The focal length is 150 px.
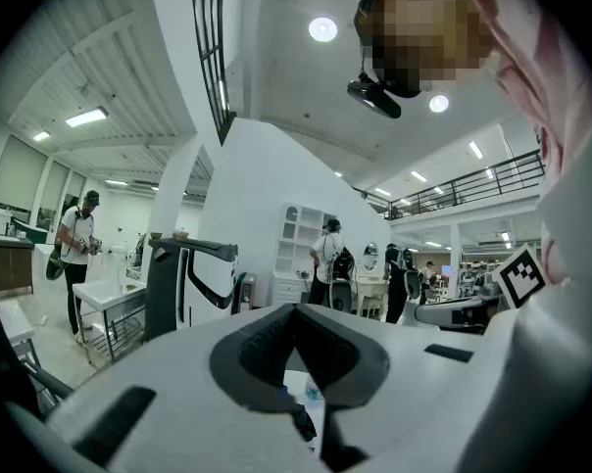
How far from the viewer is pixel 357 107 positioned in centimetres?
354.2

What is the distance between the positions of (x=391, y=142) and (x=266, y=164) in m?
5.168

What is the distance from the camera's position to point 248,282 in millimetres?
1655

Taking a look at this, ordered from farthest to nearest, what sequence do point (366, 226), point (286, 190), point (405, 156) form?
point (405, 156), point (366, 226), point (286, 190)

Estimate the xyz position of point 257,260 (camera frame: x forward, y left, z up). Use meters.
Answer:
(2.307, 0.618, -0.379)

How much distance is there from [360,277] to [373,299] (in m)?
0.544

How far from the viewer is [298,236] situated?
7.798ft

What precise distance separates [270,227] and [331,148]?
5.298 metres

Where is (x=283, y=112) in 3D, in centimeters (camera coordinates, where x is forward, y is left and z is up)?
(424.1, 40.9, 437.9)

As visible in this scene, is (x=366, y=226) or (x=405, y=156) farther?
(x=405, y=156)

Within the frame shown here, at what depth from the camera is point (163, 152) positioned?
190.8 cm

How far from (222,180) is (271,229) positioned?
3.953 ft

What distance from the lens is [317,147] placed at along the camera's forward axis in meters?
5.808

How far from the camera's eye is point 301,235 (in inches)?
94.19

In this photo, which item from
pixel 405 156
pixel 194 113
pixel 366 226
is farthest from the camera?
pixel 405 156

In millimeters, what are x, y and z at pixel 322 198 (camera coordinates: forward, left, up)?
(2686, -505, 714)

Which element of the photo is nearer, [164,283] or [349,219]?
[164,283]

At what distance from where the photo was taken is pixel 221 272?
1.004 metres

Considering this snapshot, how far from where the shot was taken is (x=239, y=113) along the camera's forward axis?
387.3 centimetres

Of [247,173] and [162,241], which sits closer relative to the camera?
[162,241]

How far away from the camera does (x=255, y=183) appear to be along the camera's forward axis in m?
2.393

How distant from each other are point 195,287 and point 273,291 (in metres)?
1.079

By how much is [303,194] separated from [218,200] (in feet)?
4.838
